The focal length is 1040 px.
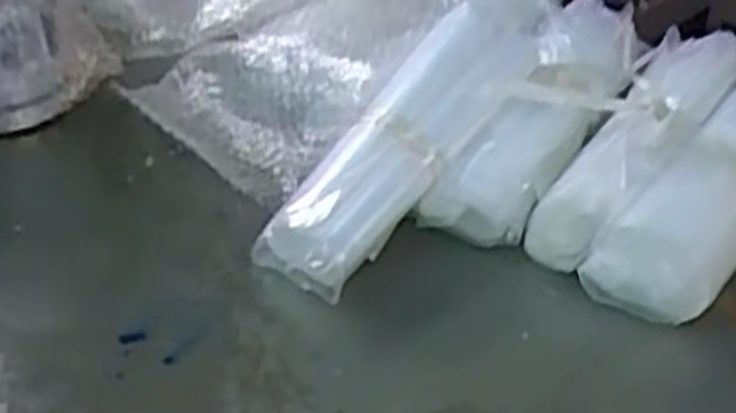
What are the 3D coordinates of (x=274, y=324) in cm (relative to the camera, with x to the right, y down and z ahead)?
(-5.8, 7.3, 63.8)

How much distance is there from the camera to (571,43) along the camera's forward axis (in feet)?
2.625

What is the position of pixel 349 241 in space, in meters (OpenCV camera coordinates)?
(-0.012, 0.022, 0.646)

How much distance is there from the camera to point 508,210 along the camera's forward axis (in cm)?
68.2

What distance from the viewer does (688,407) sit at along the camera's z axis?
0.599 m

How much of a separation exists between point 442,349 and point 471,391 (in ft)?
0.111

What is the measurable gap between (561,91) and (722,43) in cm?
13.4

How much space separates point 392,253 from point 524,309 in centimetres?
9.5

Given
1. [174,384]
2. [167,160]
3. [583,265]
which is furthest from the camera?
[167,160]

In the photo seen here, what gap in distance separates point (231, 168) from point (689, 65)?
1.130 feet

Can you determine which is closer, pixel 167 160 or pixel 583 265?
pixel 583 265

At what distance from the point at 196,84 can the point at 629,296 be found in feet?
1.281

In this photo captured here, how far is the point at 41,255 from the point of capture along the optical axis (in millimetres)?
780

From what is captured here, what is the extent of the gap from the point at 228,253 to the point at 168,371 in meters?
0.095

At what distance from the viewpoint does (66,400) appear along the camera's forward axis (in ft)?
1.953

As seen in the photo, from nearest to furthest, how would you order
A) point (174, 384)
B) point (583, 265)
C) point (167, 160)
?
point (174, 384)
point (583, 265)
point (167, 160)

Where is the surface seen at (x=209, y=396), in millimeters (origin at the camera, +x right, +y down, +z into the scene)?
(-91, 109, 592)

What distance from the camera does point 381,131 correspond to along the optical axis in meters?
0.687

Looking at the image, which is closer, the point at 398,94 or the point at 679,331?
the point at 679,331

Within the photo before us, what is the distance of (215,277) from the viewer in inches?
26.24

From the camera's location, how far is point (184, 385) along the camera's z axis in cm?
59.8

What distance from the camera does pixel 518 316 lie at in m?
0.649

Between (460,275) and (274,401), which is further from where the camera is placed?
(460,275)
